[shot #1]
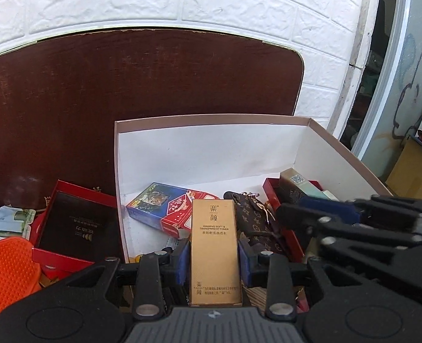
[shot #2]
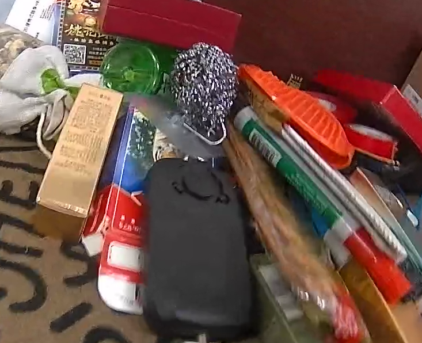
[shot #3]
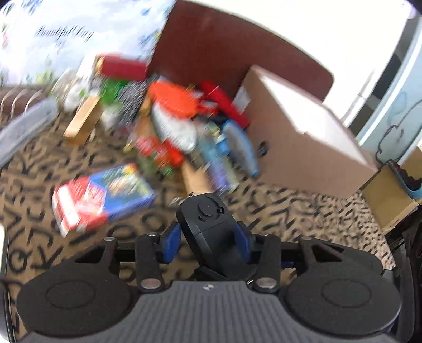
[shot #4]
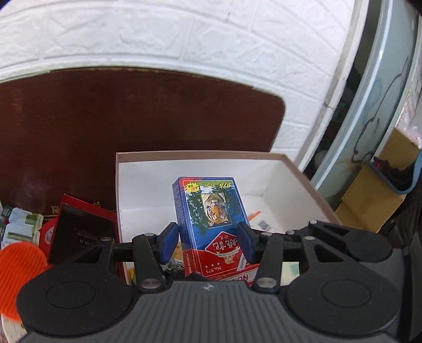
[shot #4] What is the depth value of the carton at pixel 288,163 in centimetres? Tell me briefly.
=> That's 35.1 cm.
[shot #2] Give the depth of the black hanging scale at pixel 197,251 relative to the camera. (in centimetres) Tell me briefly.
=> About 17.6 cm.
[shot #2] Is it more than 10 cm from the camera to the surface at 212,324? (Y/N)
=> Y
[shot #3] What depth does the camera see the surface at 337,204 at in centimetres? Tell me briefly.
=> Somewhere near 38.6 cm.
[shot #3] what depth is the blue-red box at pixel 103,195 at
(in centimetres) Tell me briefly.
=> 18.8 cm from the camera.
